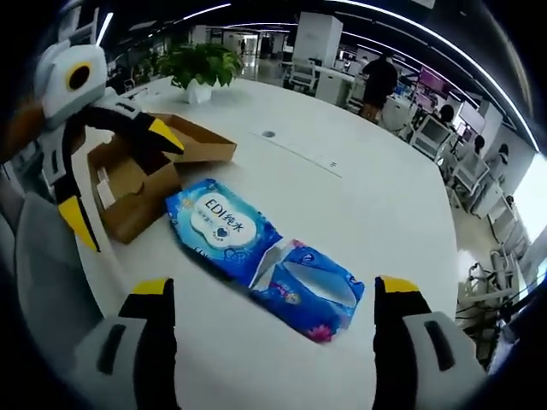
pixel (x=313, y=289) → pixel (x=245, y=196) length (inches) = 9
Distance (pixel (x=178, y=73), pixel (x=154, y=112)) (inches) = 9
pixel (x=208, y=346) distance to camera (inches) = 7
pixel (x=154, y=112) depth (inches) = 24
